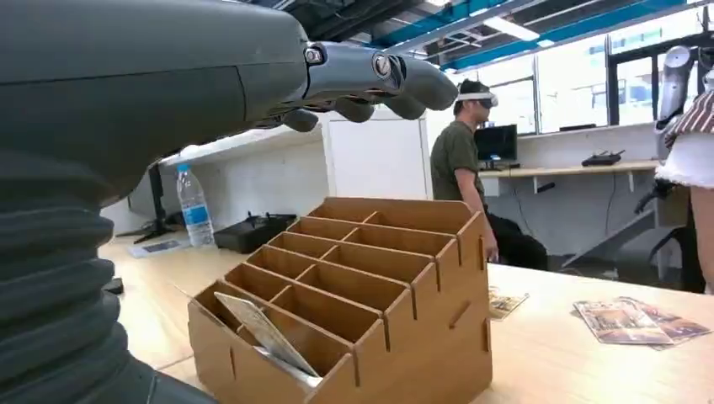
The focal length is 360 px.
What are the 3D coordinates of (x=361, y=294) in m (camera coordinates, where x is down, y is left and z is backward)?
(0.060, 0.000, -0.241)

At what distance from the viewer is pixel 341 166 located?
1.550 feet

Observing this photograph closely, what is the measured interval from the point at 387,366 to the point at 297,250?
16.9 cm

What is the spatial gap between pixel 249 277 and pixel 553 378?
264 mm

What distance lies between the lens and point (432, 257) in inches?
8.66

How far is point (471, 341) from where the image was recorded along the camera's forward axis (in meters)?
0.24

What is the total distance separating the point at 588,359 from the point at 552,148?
7.308ft

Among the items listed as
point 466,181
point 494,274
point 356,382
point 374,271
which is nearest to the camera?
point 356,382

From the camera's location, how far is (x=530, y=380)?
271mm

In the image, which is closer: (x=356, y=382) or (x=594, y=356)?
(x=356, y=382)

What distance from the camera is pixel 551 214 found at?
7.223 feet

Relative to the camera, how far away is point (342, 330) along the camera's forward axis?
0.746 ft

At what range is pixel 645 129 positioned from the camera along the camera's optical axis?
1.91 m

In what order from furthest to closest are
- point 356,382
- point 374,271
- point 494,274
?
point 494,274 > point 374,271 > point 356,382

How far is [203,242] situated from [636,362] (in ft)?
3.03

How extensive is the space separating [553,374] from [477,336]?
0.274ft

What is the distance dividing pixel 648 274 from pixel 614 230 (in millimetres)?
1655

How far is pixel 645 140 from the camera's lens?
6.246 ft

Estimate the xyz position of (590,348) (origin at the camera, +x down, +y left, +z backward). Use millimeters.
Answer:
(122, -195, -305)

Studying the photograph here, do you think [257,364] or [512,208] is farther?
[512,208]

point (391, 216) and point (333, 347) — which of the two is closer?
point (333, 347)

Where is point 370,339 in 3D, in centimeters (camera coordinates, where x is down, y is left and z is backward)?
(6.9, -0.4, -18.5)

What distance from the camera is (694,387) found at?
247 millimetres
